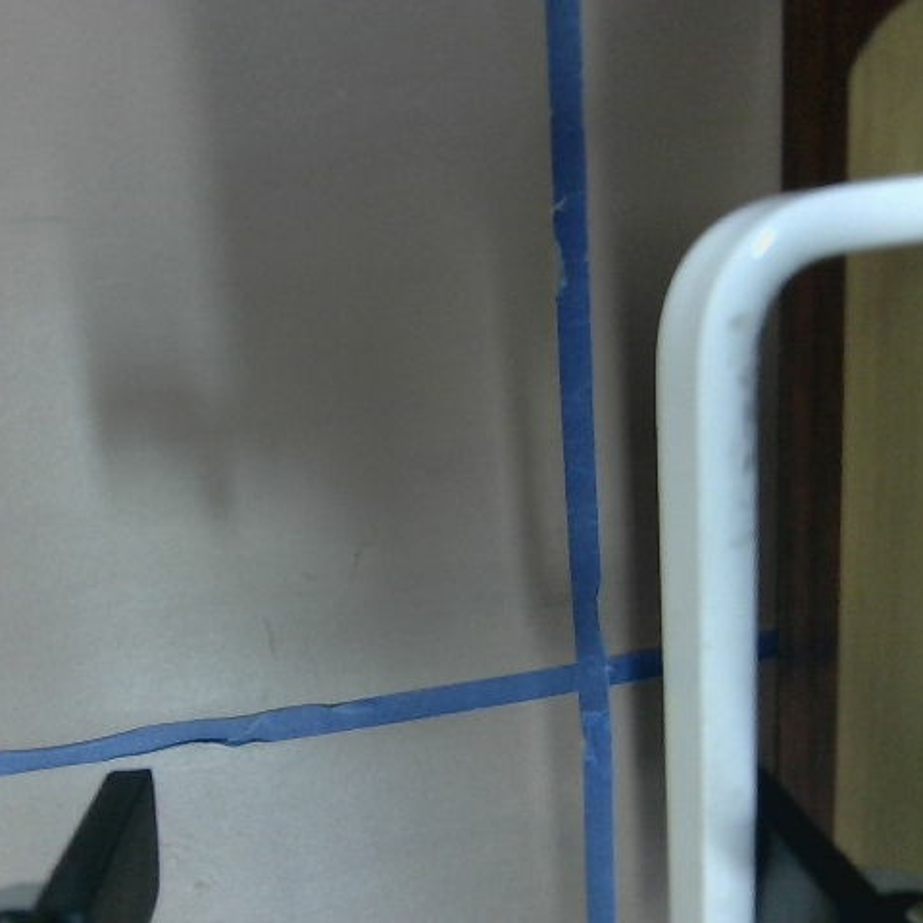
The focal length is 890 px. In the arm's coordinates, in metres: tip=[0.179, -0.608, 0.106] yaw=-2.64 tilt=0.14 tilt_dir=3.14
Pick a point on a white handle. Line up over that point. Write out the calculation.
White handle: pixel (729, 277)
Spot straight below the gripper: (350, 589)
Error right in the picture ~ 0.062 m
Error up in the picture ~ 0.088 m
Picture right, in the arm's axes = (cos(yaw), sin(yaw)) = (cos(-2.64), sin(-2.64)) = (-0.877, -0.481)
Picture up, in the arm's axes = (-sin(yaw), cos(yaw)) = (0.481, -0.877)
Move = error right * picture right + error up * picture up = 0.062 * (-0.877, -0.481) + 0.088 * (0.481, -0.877) = (-0.012, -0.107) m
New position = tip + move = (0.179, -0.608) + (-0.012, -0.107) = (0.167, -0.715) m
Length of the move = sqrt((-0.012)**2 + (-0.107)**2) = 0.108 m
Already lined up (within 0.02 m)? 0.108 >= 0.02, so no
